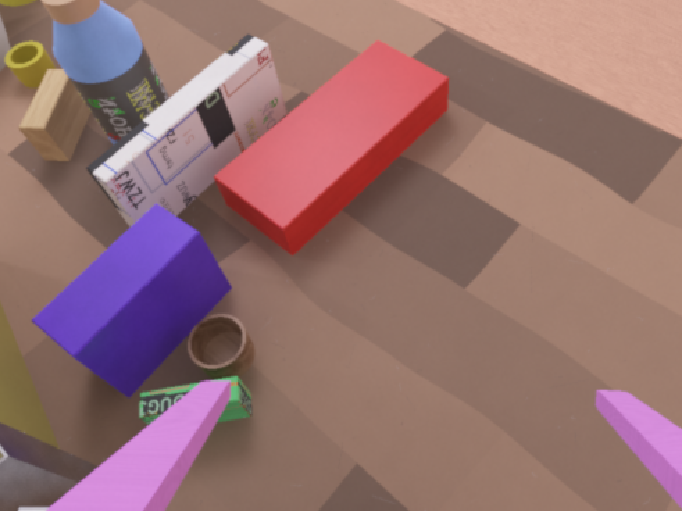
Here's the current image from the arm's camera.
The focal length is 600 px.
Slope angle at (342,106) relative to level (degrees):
0
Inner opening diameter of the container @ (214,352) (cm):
3.0
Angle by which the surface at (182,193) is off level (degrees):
90
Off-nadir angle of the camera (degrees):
32
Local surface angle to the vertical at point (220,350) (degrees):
90
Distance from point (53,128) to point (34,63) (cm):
8.6
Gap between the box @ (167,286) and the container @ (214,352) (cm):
1.2
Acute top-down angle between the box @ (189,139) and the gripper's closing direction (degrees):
53
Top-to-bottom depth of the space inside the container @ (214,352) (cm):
2.0
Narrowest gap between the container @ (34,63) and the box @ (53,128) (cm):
3.5
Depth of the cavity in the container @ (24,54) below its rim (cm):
1.9
